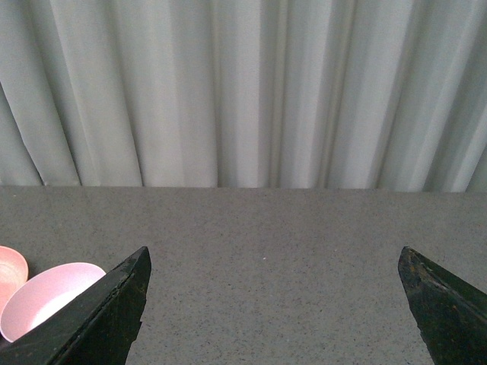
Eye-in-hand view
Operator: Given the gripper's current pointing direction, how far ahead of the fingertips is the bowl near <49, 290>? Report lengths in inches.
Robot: about 8.3 inches
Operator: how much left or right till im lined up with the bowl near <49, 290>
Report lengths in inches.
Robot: left 10.9 inches
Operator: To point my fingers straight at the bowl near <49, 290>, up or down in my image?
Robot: down
